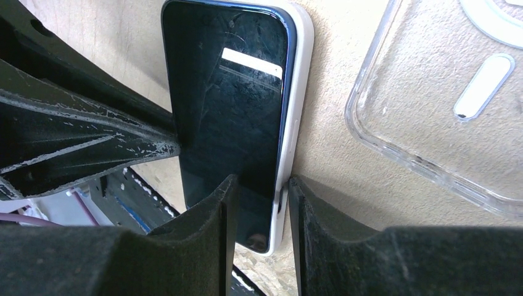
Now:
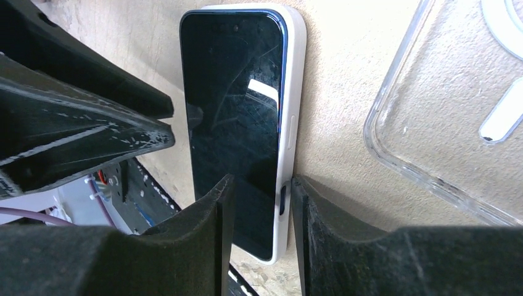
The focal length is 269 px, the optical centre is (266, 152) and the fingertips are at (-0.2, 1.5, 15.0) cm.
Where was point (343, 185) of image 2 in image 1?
[326, 167]
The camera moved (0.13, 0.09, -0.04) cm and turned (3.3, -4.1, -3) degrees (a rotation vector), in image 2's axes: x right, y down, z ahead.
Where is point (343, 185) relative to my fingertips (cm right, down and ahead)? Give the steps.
Match in image 1: (326, 167)
Lens distortion: small
Corrected for the turn = (326, 167) rotated by (-3.3, 4.1, 3) degrees = (346, 187)
Parallax in x = 346 − 343 = 3 px, too small to triangulate
Depth ≈ 13.4 cm
Right of the camera = (x − centre x) × depth ÷ focal length = (343 − 266) × 13.4 ÷ 269 = 3.8 cm
Down from the camera = (y − centre y) × depth ÷ focal length = (185 − 152) × 13.4 ÷ 269 = 1.6 cm
Offset = (right, down, depth) − fingertips = (3.8, 1.6, 13.4) − (-0.2, 1.5, 15.0) = (4.0, 0.1, -1.6) cm
Between the fingers? maybe
